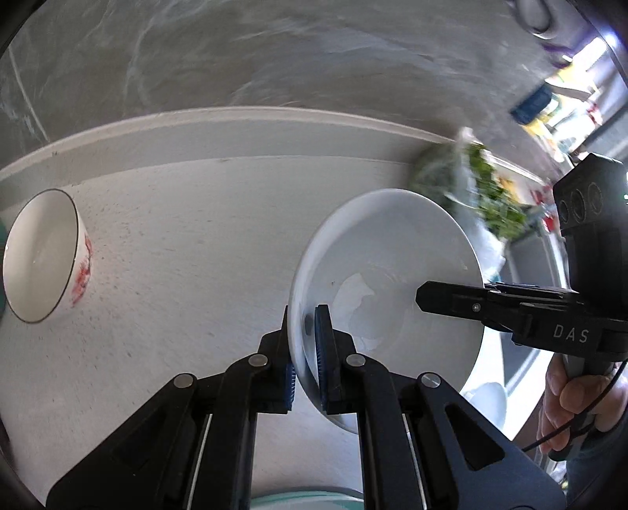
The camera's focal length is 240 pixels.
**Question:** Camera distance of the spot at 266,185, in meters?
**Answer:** 0.283 m.

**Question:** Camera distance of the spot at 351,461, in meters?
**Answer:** 0.197 m.

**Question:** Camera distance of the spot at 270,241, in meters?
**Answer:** 0.259 m.

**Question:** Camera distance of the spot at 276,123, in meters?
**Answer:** 0.259 m.

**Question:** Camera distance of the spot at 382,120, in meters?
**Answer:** 0.301 m.

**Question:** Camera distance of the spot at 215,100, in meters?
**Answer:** 0.217 m.

